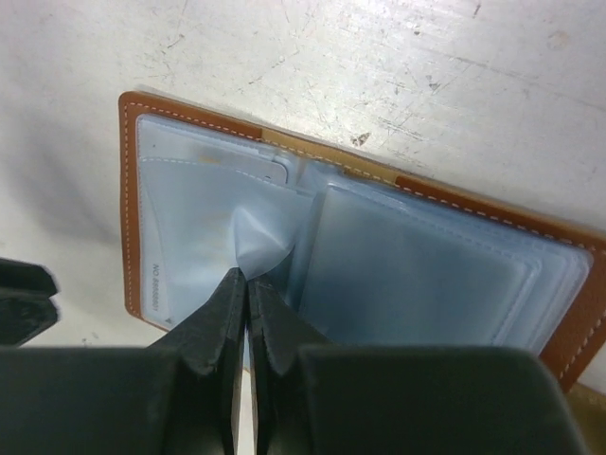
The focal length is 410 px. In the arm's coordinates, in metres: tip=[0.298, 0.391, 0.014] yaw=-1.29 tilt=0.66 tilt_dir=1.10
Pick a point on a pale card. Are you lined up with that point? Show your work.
Pale card: pixel (184, 237)
Spot straight below the gripper: (254, 270)
Error right in the picture ≈ -0.029 m
Error up in the picture ≈ 0.008 m
Picture right, in the arm's axes = (cos(yaw), sin(yaw)) = (cos(-1.29), sin(-1.29)) = (0.277, -0.961)
Picture up, in the arm's axes = (-sin(yaw), cos(yaw)) = (0.961, 0.277)
Move = error right × picture right + error up × picture up = -0.029 × (0.277, -0.961) + 0.008 × (0.961, 0.277) = (0.000, 0.030) m
Target = tip + move = (0.298, 0.391) + (0.000, 0.030) = (0.298, 0.421) m
Length of the move = √(0.000² + 0.030²) = 0.030 m
Lined up (within 0.02 m)? 0.030 ≥ 0.02, so no
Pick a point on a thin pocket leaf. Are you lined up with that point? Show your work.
Thin pocket leaf: pixel (259, 242)
Spot straight below the gripper: (254, 270)
Error right in the picture ≈ 0.006 m
Error up in the picture ≈ 0.017 m
Picture right, in the arm's axes = (cos(yaw), sin(yaw)) = (cos(-1.29), sin(-1.29)) = (0.277, -0.961)
Picture up, in the arm's axes = (-sin(yaw), cos(yaw)) = (0.961, 0.277)
Move = error right × picture right + error up × picture up = 0.006 × (0.277, -0.961) + 0.017 × (0.961, 0.277) = (0.018, -0.001) m
Target = tip + move = (0.298, 0.391) + (0.018, -0.001) = (0.316, 0.390) m
Length of the move = √(0.018² + (-0.001)²) = 0.018 m
Lined up (within 0.02 m)? 0.018 < 0.02, so yes
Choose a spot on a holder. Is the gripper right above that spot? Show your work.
Holder: pixel (132, 199)
Spot straight below the gripper: (254, 270)
Error right in the picture ≈ -0.056 m
Error up in the picture ≈ 0.018 m
Picture right, in the arm's axes = (cos(yaw), sin(yaw)) = (cos(-1.29), sin(-1.29)) = (0.277, -0.961)
Picture up, in the arm's axes = (-sin(yaw), cos(yaw)) = (0.961, 0.277)
Move = error right × picture right + error up × picture up = -0.056 × (0.277, -0.961) + 0.018 × (0.961, 0.277) = (0.002, 0.059) m
Target = tip + move = (0.298, 0.391) + (0.002, 0.059) = (0.300, 0.450) m
Length of the move = √(0.002² + 0.059²) = 0.059 m
Lined up (within 0.02 m)? 0.059 ≥ 0.02, so no
